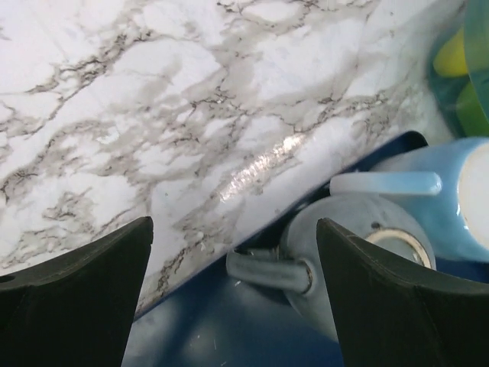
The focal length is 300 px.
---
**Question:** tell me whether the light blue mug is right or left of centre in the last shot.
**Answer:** right

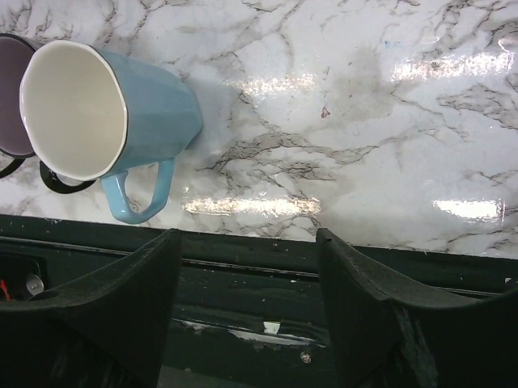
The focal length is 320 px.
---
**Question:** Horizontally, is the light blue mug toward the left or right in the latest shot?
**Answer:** left

